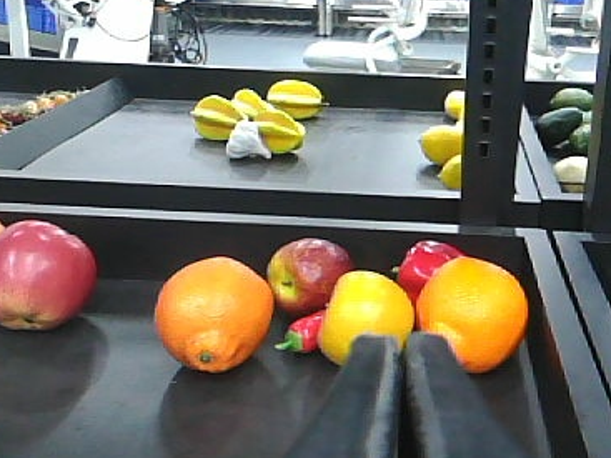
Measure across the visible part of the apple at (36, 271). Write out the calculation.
Actual span ≈ 9.4 cm
Edge pixels: (36, 220), (36, 328)
Span in pixels = 328 − 220 = 108 px
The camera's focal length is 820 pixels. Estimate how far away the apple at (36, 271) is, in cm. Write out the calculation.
Distance from the camera = focal length × actual span / span in pixels = 820 × 9.4 / 108 = 71.4 cm
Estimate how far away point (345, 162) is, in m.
1.261
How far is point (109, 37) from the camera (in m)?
3.287
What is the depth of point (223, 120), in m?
1.318
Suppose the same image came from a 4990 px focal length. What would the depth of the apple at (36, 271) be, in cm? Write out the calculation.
Distance from the camera = focal length × actual span / span in pixels = 4990 × 9.4 / 108 = 434.3 cm
